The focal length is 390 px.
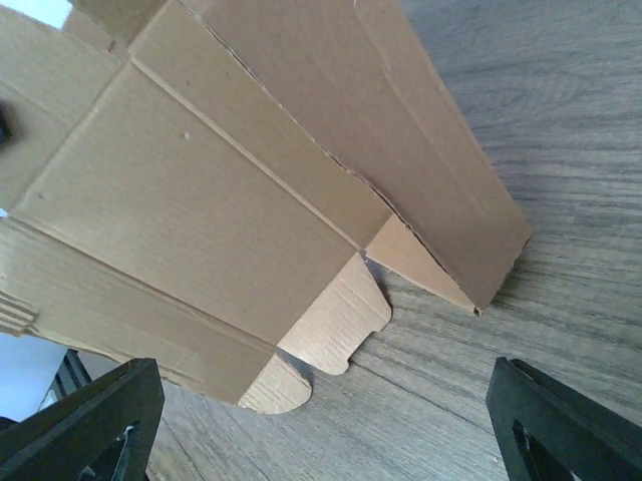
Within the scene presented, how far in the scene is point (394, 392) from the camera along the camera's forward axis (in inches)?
9.03

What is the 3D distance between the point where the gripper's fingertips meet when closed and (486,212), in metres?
0.111

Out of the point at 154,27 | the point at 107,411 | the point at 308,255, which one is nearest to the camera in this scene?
the point at 107,411

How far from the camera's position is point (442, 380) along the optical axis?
0.213m

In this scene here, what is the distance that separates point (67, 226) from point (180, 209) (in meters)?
0.050

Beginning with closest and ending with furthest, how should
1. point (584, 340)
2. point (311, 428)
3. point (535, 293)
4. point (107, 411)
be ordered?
point (107, 411) → point (584, 340) → point (535, 293) → point (311, 428)

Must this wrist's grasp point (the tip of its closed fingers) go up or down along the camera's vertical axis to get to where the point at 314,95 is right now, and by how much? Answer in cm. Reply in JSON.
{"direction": "up", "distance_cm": 7.5}

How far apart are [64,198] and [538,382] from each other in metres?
0.189

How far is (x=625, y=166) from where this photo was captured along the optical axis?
19.2 centimetres

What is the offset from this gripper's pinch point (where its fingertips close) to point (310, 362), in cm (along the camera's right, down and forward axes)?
(-0.7, 4.7, 16.5)

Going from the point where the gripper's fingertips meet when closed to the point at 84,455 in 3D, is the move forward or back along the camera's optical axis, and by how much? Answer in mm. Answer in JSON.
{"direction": "back", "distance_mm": 24}

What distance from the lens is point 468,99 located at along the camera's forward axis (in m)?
0.276

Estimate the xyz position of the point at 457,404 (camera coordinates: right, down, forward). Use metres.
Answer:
(0.072, 0.086, 0.203)

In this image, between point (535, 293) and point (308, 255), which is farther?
point (308, 255)

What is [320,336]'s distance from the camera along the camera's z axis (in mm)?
257

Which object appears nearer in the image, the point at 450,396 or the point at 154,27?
the point at 154,27

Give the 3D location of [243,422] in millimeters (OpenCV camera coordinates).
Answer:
(-59, 143, 305)

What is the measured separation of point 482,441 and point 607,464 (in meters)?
0.147

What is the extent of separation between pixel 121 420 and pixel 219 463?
0.869ft

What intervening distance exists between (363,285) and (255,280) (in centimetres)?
6.9

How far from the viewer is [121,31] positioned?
15.2 cm

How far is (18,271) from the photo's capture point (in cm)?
18.1

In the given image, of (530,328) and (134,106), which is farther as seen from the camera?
(530,328)

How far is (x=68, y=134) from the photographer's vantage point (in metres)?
0.163

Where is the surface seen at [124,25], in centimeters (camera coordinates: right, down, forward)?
(-7.6, -8.4, 15.1)

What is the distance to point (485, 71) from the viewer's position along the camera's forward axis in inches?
10.86

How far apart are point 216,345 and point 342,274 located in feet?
0.295
